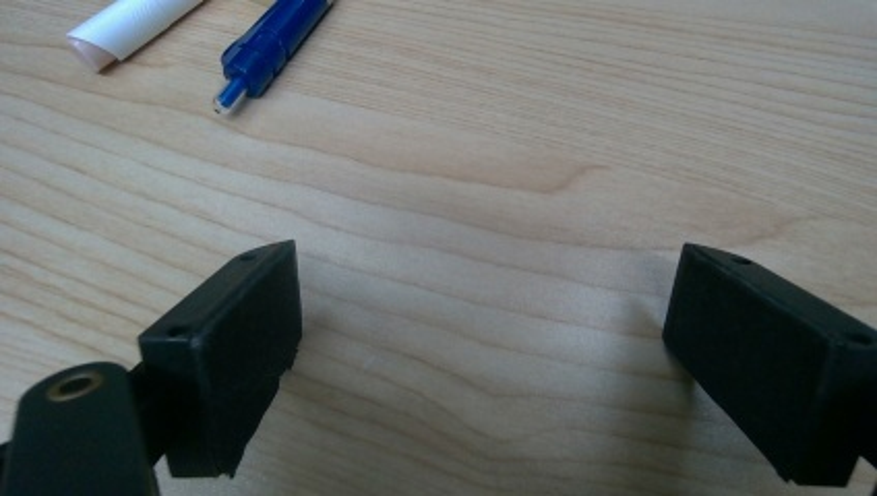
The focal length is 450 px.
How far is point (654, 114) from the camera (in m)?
0.132
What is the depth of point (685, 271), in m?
0.084
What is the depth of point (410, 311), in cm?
10.6
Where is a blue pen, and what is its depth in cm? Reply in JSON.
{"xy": [257, 56], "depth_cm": 12.9}
